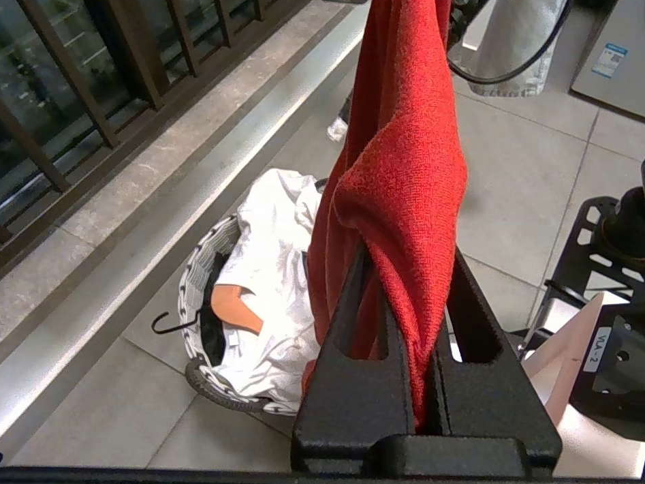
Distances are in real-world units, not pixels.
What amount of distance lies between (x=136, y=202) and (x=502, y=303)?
889 mm

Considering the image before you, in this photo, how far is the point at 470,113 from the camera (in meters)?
1.471

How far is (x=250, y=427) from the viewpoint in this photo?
0.972m

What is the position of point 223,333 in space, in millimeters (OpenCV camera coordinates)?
(-168, 156, 776)

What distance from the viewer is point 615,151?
1.364m

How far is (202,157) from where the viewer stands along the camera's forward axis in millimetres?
1045

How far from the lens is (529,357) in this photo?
20.64 inches

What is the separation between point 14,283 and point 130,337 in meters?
0.301

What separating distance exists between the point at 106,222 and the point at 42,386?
0.359 metres

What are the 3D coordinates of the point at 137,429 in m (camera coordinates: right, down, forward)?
(-0.391, 0.400, 0.975)

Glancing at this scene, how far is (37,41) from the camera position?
77.8cm

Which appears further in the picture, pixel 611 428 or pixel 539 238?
pixel 539 238

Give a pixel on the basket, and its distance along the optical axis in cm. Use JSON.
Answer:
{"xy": [199, 268], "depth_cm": 80.8}

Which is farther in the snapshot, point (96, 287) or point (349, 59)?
point (349, 59)

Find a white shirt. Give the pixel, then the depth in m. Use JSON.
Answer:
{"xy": [267, 268], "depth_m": 0.781}

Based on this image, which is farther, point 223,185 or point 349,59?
point 349,59

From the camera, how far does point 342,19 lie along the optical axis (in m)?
1.328

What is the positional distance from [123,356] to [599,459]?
3.331ft

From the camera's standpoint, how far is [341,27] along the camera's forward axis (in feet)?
4.641
